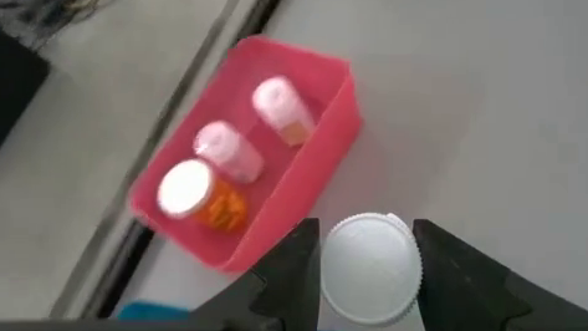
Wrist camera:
- viewer distance to the red plastic bin near <307, 176> (cm): 31
- the spot at pixel <410, 88> vs the round white-capped bottle near <369, 268> farther: spot at pixel <410, 88>
- camera-to-spot at pixel <372, 193> distance (cm): 32
- the spot at pixel <481, 232> vs the spot at pixel <425, 268> nearer: spot at pixel <425, 268>
- camera depth of the spot at pixel <577, 163> (cm): 27
- line length the spot at pixel <515, 93> to the round white-capped bottle near <369, 268> (cm): 28
- d(the red plastic bin near <307, 176>, the spot at pixel <481, 232>) (cm): 13
- the spot at pixel <517, 113> z distance from camera (cm): 30
